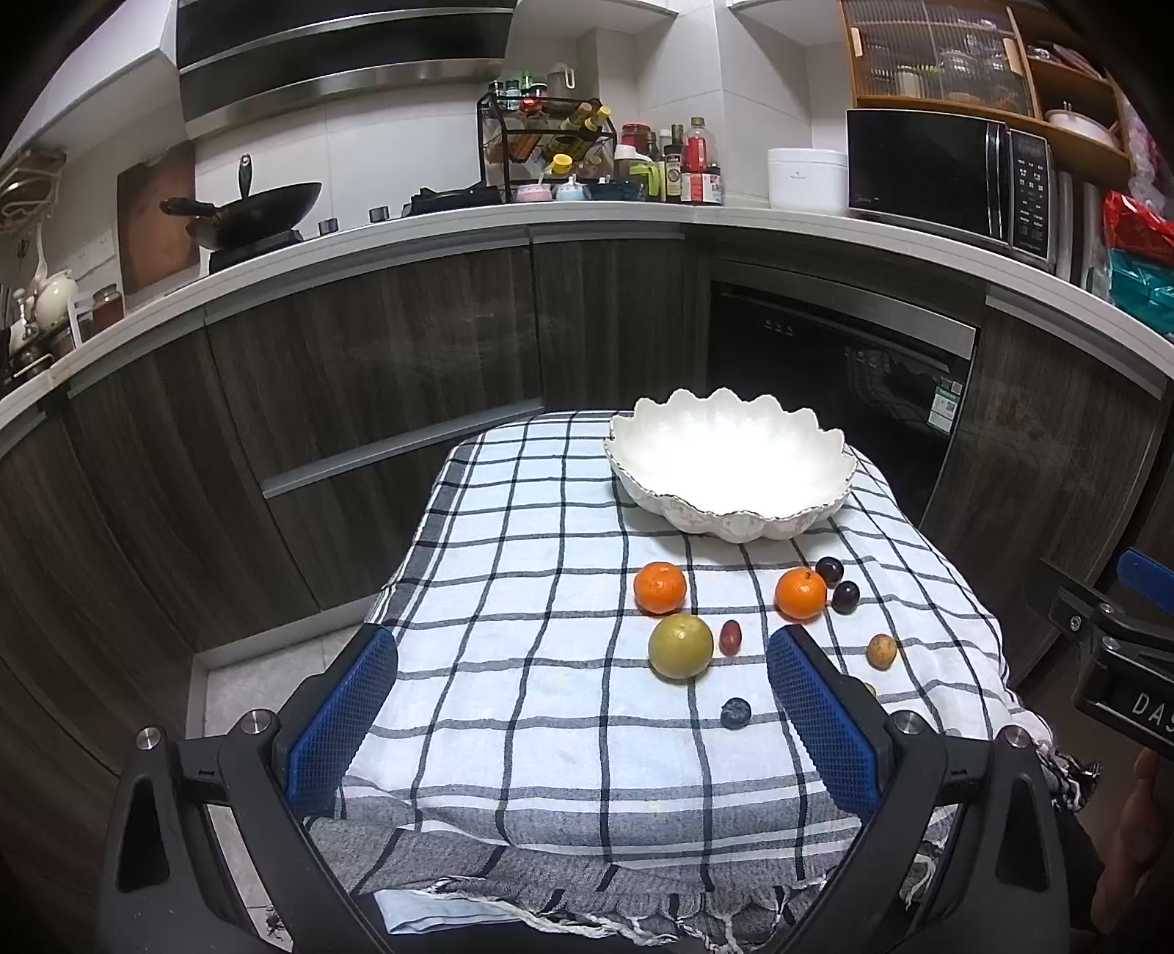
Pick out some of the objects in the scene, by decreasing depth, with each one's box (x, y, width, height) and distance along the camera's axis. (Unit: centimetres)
1. white rice cooker: [768, 148, 80, 67], 74.6 cm
2. white scalloped bowl: [605, 388, 252, 156], 55.0 cm
3. blueberry: [814, 556, 30, 30], 36.5 cm
4. blueberry: [831, 580, 30, 34], 33.6 cm
5. small brown fruit: [719, 619, 23, 37], 31.9 cm
6. green round fruit: [648, 613, 66, 67], 29.3 cm
7. small brown fruit: [867, 634, 30, 37], 28.1 cm
8. blueberry: [720, 697, 31, 32], 26.7 cm
9. checkered tablecloth: [311, 412, 739, 533], 26.6 cm

